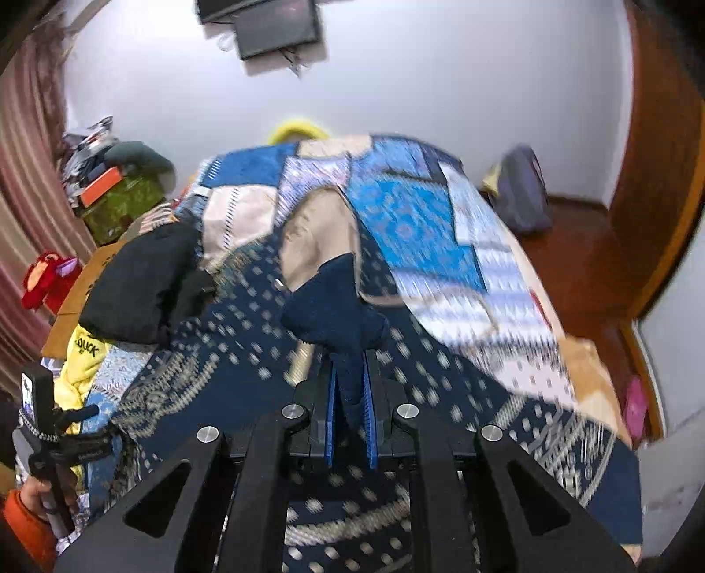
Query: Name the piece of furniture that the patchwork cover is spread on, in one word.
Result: Bed
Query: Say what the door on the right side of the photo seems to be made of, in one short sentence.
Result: It seems to be made of brown wood.
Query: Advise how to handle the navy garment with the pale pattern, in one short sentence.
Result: Grip it gently by a fold and lift it slowly so the fabric doesn't snag or pull.
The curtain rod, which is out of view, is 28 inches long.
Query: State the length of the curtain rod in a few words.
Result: 28 inches
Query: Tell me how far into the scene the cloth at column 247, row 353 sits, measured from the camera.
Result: around 11.5 inches
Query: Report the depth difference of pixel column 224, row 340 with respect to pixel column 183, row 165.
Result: around -41.1 inches
